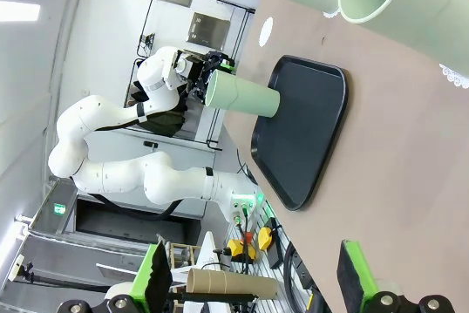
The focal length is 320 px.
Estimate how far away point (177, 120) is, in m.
4.136
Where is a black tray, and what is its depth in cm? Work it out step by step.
Pixel: (293, 140)
Opposite edges: (277, 192), (317, 63)
Size in the image = √((317 − 277)² + (192 − 63)²) = 135 px
True size ≈ 26.5 cm
Depth = focal length × true size ÷ size in the image = 320 × 26.5 ÷ 135 = 62.8 cm
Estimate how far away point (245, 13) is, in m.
4.062
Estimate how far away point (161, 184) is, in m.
0.972
